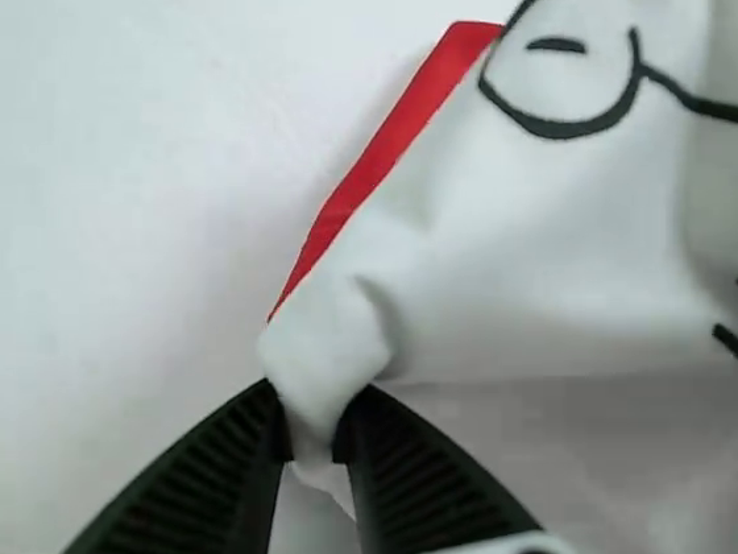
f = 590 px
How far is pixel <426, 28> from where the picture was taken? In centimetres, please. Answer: 28.1 centimetres
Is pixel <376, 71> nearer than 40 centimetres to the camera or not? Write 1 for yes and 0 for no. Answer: 1
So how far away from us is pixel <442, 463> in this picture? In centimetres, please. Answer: 9.9 centimetres
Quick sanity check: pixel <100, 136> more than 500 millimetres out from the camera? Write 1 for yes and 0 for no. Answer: 0
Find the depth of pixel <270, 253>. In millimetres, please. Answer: 235 millimetres
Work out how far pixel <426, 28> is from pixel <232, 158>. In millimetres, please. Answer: 111 millimetres
